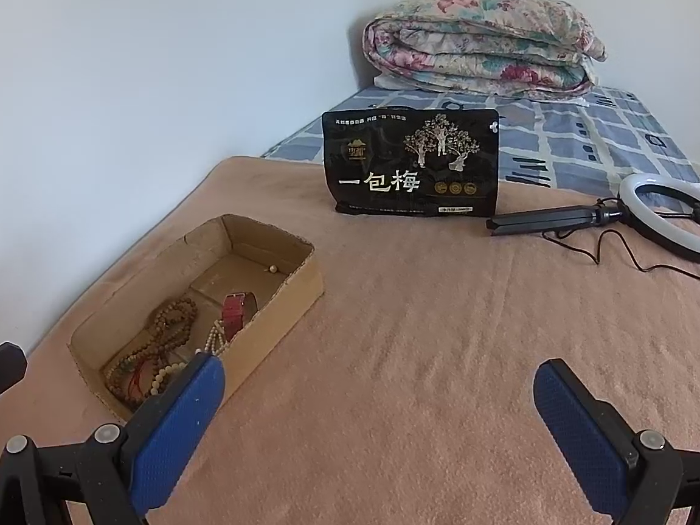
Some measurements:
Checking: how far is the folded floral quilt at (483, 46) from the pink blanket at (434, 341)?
96.0 cm

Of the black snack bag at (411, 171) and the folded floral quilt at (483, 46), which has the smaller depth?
the black snack bag

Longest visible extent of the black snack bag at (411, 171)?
23.6 cm

